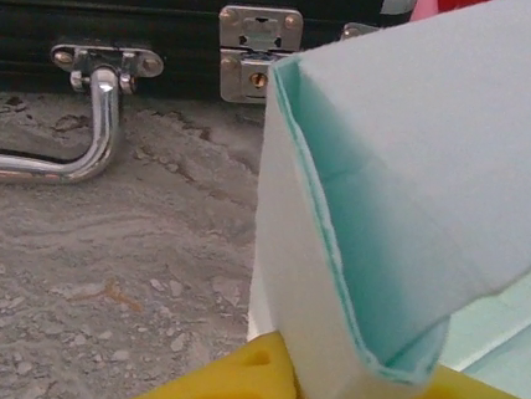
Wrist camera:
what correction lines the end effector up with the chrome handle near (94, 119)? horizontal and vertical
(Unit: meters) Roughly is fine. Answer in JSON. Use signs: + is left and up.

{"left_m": 0.07, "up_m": 0.02}

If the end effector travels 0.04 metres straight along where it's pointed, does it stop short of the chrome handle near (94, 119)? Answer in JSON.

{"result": true}

